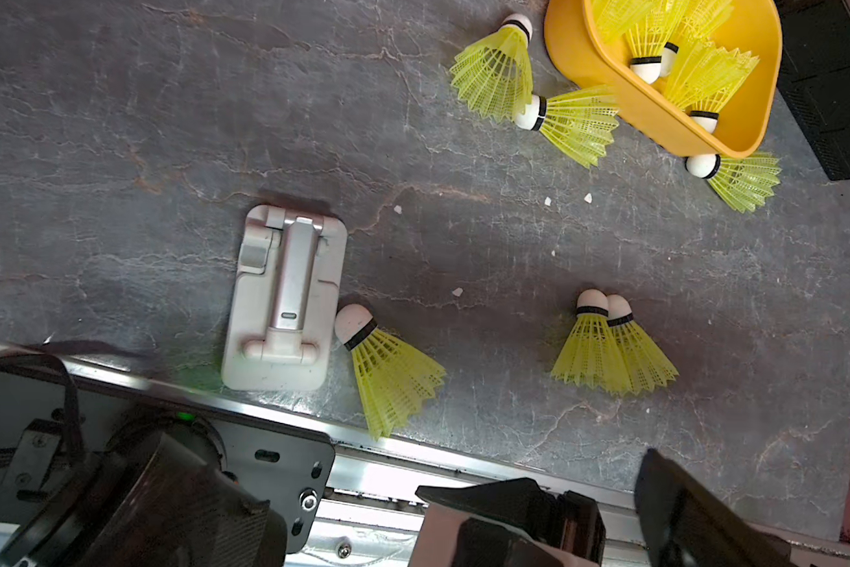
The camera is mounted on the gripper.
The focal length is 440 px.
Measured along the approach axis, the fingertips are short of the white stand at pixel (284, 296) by 0.164 metres.
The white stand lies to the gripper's left.
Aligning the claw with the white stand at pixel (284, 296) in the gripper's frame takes 0.090 metres left and 0.065 metres down.
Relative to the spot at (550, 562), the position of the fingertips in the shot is higher.
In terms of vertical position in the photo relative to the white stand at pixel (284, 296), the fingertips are further down.
